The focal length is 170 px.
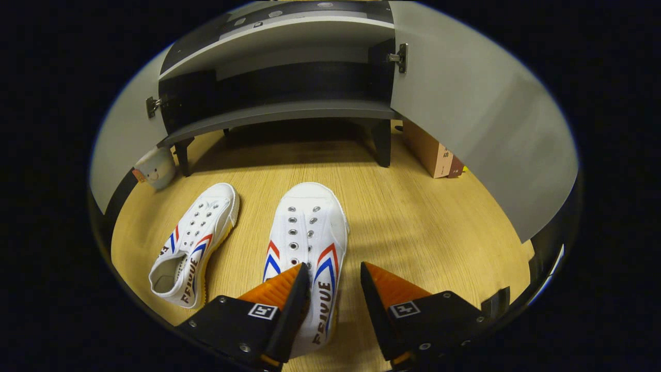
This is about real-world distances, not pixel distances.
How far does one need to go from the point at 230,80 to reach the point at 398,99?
1.600ft

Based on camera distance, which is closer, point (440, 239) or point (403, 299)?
point (403, 299)

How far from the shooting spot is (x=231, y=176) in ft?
0.98

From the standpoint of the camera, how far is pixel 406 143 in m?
0.39

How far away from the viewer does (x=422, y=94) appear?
0.446 ft

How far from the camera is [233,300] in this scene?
6.2 centimetres

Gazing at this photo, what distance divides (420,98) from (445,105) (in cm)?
4.6

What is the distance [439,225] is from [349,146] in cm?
27.2

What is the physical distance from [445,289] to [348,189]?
22.7cm

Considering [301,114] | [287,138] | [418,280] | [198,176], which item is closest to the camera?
[418,280]

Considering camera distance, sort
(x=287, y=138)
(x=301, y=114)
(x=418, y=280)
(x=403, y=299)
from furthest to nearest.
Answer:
1. (x=287, y=138)
2. (x=301, y=114)
3. (x=418, y=280)
4. (x=403, y=299)

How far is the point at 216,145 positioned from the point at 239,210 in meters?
0.37

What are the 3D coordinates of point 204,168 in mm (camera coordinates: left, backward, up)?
(331, -333, 65)

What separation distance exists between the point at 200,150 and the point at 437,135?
2.109 feet

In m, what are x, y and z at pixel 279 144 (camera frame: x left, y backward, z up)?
(0.132, -0.389, 0.129)

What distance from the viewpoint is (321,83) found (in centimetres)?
37.9

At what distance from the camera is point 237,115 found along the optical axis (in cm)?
22.6

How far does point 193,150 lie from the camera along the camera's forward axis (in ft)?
1.43

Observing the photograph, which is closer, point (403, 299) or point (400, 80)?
point (403, 299)

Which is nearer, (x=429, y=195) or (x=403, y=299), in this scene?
(x=403, y=299)

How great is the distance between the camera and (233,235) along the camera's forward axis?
0.20m

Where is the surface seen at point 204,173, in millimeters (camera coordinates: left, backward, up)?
(312, -316, 47)

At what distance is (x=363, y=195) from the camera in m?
0.26
